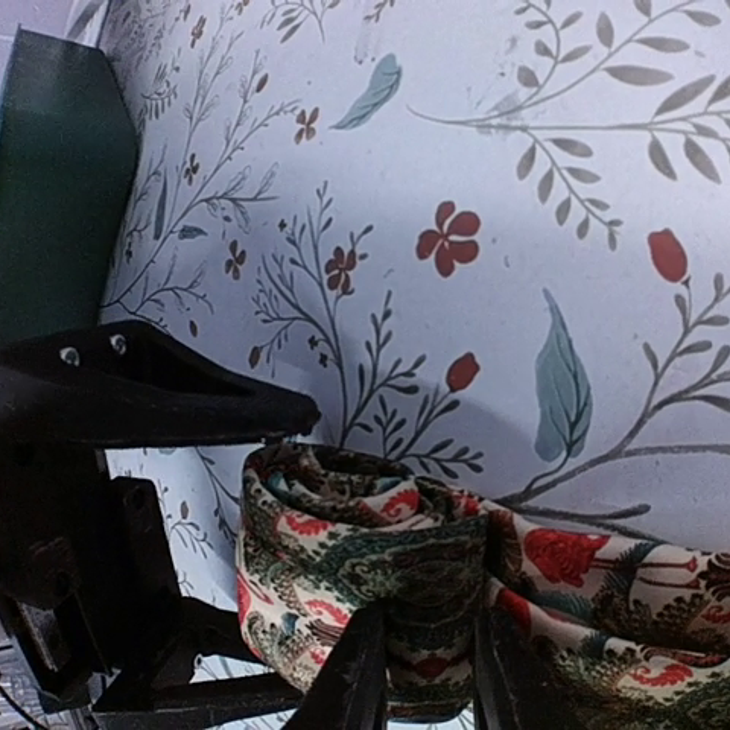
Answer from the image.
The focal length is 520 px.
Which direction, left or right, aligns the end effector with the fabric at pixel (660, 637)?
I'm going with right.
